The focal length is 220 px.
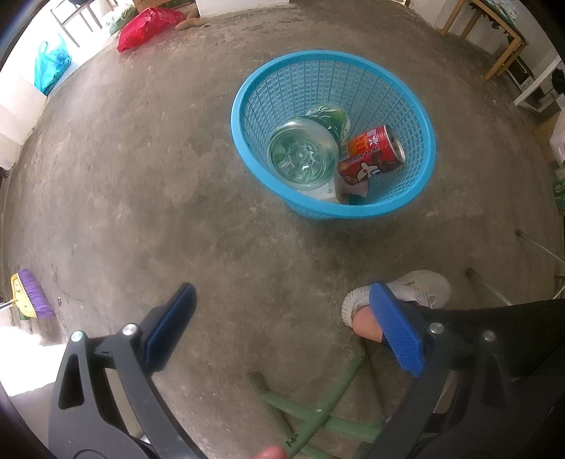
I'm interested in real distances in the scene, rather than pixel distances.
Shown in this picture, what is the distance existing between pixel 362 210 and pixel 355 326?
0.239m

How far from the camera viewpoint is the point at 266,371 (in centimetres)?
35.8

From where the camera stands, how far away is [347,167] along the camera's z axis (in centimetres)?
27.9

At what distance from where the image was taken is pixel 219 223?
1.346 ft

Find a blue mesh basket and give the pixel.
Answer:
(420,155)

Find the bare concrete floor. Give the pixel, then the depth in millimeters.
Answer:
(141,176), 432 millimeters

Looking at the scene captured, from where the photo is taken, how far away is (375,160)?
250mm

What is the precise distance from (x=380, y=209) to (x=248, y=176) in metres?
0.296

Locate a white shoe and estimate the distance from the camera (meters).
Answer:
(423,291), 0.326 meters

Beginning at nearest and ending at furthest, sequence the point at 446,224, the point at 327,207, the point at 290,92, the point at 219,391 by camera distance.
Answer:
the point at 327,207, the point at 290,92, the point at 219,391, the point at 446,224

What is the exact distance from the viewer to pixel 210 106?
46.2 cm

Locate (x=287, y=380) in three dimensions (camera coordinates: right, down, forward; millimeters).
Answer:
(7, 308, 355)

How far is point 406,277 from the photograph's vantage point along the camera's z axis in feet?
1.199

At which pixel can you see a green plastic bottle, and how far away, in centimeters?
(303, 155), 19.1 centimeters

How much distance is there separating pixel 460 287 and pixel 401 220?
9.51 inches

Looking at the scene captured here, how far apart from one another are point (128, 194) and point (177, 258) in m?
0.216

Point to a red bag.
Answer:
(148, 26)

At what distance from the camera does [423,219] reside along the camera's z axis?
16.12 inches

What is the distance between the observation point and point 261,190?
1.383 ft

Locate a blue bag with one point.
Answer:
(49, 67)

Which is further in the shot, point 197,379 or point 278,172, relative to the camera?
point 197,379

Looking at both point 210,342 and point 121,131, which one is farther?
point 121,131

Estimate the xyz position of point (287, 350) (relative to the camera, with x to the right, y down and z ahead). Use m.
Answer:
(0.008, 0.237, 0.367)
